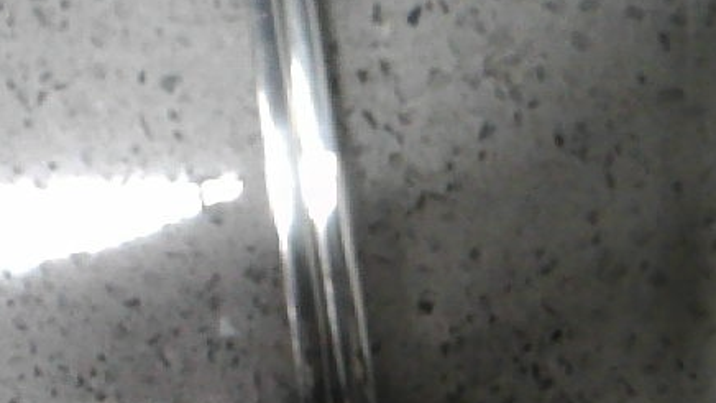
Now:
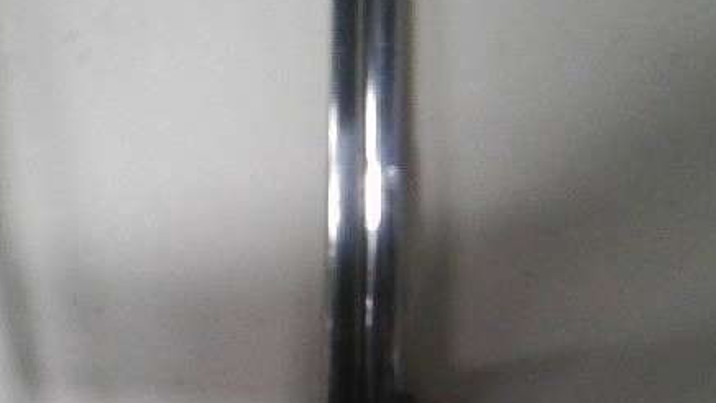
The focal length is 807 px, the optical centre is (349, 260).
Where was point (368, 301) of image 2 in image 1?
moved
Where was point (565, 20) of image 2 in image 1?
out of view
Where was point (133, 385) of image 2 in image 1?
out of view
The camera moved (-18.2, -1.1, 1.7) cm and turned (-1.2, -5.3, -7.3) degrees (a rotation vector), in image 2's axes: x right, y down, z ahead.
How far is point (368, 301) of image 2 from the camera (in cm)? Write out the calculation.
Match in image 1: it moved, so can't triangulate
Depth by eye ≈ 11.7 cm
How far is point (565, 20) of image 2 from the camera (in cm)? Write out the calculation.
Match in image 1: out of view, so can't triangulate
Depth by eye ≈ 10.5 cm
